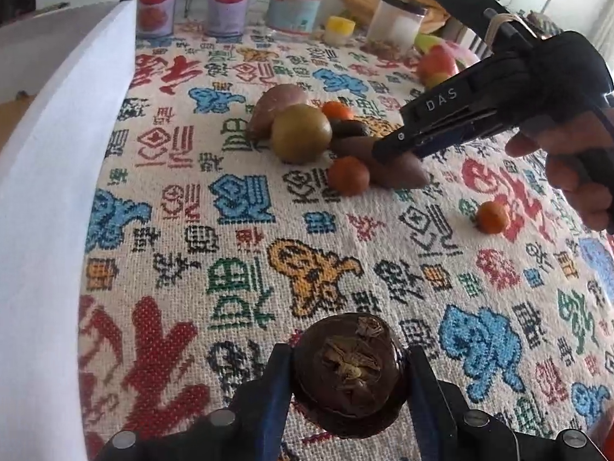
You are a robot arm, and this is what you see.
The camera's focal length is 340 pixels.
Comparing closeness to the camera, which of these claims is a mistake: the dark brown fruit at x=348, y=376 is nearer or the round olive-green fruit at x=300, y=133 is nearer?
The round olive-green fruit is nearer.
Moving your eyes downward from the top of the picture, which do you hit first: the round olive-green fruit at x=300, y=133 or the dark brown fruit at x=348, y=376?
The round olive-green fruit.
